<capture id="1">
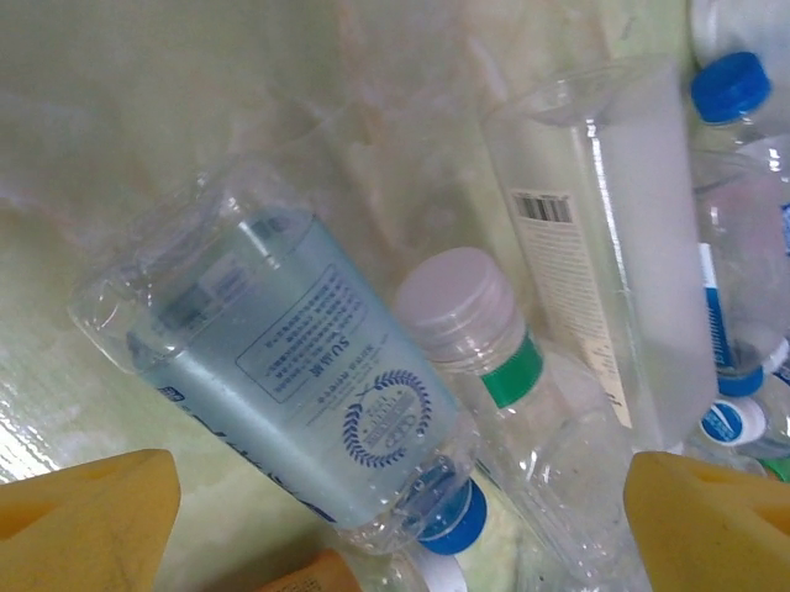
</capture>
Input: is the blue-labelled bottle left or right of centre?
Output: left
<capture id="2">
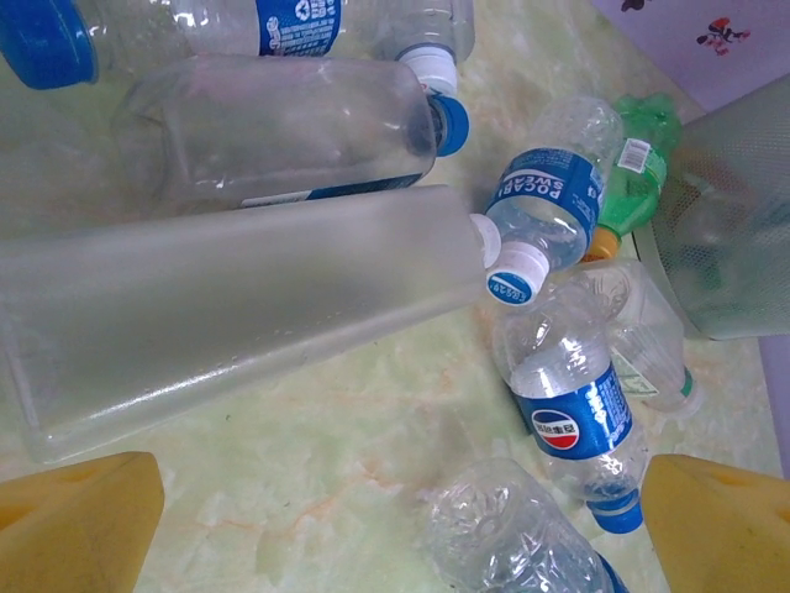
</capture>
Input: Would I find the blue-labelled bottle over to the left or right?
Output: right
